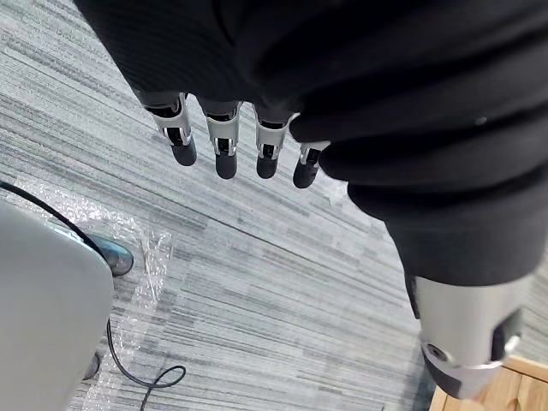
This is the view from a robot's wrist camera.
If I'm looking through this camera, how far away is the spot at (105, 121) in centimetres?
55.1 centimeters
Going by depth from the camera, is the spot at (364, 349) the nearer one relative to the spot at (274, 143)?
no
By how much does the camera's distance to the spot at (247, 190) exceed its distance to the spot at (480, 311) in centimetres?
58.8 centimeters
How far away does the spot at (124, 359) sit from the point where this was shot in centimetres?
55.9 centimeters
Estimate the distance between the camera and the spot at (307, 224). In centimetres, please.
72.2 centimeters
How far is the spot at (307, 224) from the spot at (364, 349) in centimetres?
42.7 centimeters
